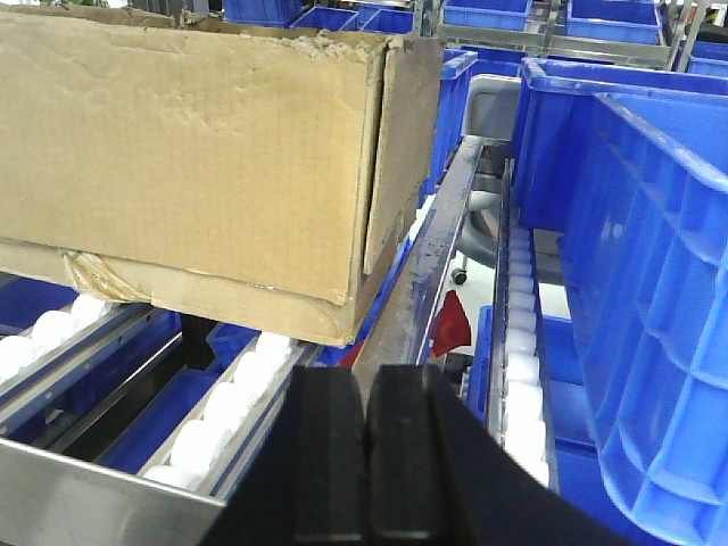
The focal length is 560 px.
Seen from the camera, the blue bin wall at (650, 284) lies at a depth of 29.1cm.
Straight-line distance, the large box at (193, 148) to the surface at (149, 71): 4.7cm.
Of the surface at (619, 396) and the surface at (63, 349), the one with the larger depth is the surface at (63, 349).
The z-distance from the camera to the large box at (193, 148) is 32.9cm.
